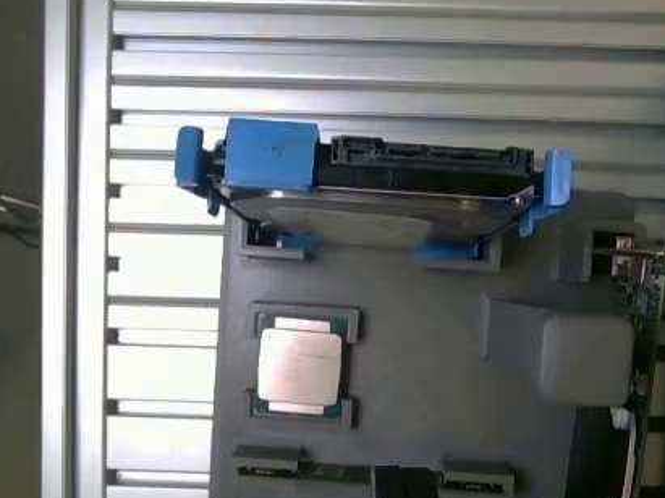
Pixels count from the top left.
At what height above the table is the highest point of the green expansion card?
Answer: approximately 2.5 centimeters
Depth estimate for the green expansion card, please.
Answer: approximately 33.9 centimeters
